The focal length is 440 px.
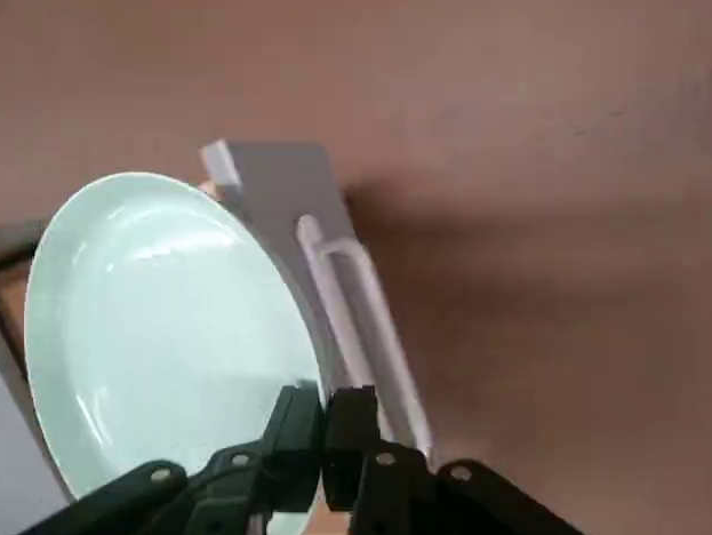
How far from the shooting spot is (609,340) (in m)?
0.484

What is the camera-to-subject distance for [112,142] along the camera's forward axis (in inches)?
24.78

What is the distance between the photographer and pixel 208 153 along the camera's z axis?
0.791ft

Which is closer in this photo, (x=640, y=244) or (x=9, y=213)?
(x=640, y=244)

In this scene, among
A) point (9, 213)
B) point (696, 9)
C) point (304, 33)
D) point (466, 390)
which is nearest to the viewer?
point (696, 9)

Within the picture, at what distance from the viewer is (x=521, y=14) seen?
0.431 meters

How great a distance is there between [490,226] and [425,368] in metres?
0.198

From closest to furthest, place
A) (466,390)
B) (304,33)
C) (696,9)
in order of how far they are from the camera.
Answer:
1. (696,9)
2. (304,33)
3. (466,390)

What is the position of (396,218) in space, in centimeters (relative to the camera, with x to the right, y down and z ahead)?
(4.7, -5.7, 52.5)

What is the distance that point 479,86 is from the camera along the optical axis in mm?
460

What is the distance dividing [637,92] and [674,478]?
428 millimetres

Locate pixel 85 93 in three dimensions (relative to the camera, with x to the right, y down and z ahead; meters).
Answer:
(-0.383, -0.247, 0.622)

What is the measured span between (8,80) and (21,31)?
0.254 feet

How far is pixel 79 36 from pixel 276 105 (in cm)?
31.2

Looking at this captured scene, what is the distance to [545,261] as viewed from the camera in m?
0.484

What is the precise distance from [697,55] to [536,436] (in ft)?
1.418

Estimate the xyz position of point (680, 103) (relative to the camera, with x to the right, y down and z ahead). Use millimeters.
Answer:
(303, -153, 409)

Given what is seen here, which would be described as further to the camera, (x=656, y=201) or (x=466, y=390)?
(x=466, y=390)

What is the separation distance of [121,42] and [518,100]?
510 mm

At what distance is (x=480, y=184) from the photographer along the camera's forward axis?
48.5 centimetres

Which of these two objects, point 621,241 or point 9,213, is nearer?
point 621,241

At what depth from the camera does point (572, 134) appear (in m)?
0.444

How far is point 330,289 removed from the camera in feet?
0.933
